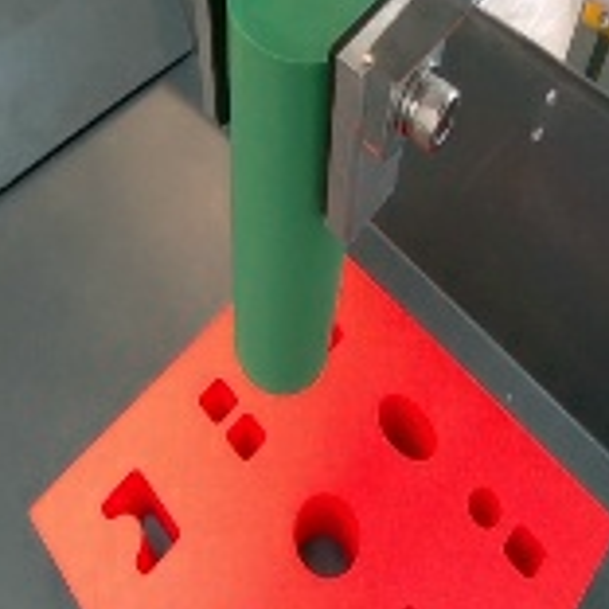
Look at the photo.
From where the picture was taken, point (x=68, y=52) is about 507 mm away.
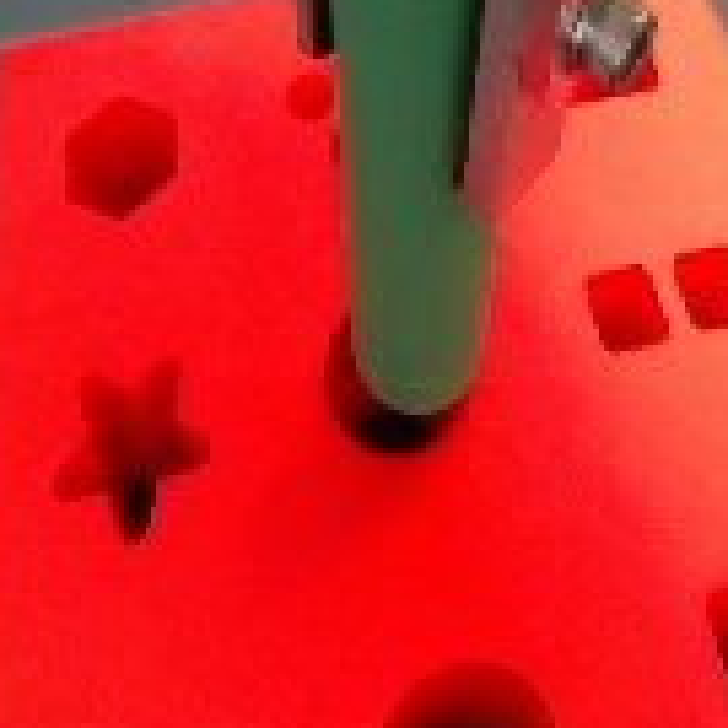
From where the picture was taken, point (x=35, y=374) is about 216 mm away.
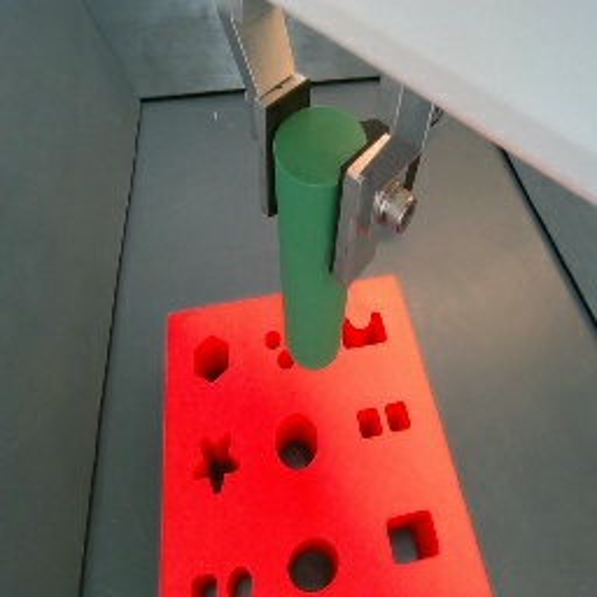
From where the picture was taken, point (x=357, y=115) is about 575 mm away.
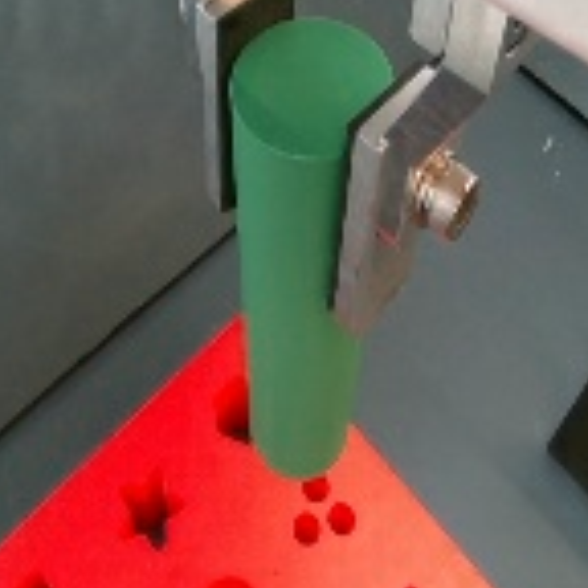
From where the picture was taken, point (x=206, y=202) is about 488 mm away.
